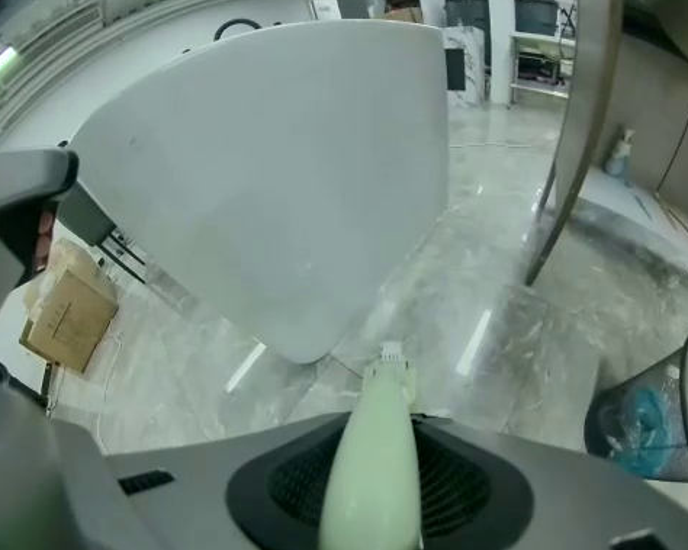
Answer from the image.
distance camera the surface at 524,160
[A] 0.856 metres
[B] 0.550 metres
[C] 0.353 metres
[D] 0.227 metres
A
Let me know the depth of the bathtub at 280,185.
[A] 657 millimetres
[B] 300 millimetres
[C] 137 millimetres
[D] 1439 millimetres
B
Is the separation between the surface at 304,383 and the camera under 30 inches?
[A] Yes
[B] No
A
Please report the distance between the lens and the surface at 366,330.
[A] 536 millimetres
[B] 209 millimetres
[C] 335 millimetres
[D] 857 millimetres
A
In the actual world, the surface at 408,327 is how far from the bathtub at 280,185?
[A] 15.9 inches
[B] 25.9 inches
A
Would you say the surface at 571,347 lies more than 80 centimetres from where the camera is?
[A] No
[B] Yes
A
